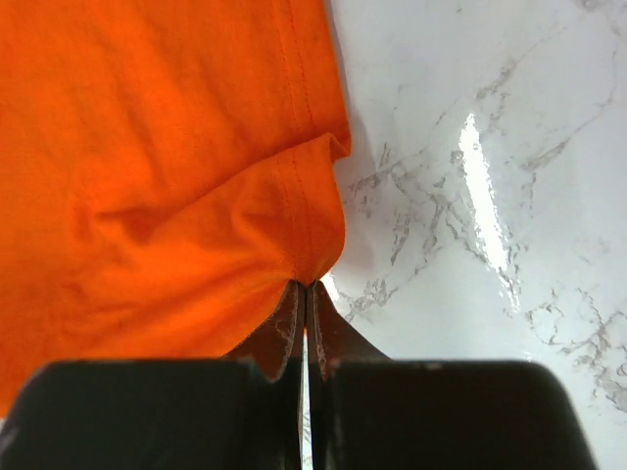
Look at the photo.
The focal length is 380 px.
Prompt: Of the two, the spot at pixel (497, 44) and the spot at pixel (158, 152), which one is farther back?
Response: The spot at pixel (158, 152)

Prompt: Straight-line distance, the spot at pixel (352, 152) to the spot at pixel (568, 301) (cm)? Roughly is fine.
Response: 11 centimetres

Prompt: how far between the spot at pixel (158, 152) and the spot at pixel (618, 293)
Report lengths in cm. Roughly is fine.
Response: 21 centimetres

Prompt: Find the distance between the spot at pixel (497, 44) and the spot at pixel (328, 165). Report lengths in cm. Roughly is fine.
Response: 7 centimetres

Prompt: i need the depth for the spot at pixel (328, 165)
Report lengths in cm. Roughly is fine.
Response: 15 centimetres

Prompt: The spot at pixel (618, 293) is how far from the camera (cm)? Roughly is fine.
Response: 15 centimetres

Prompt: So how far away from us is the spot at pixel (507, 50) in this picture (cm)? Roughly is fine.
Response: 13 centimetres

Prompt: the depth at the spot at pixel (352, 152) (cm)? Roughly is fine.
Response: 16 centimetres

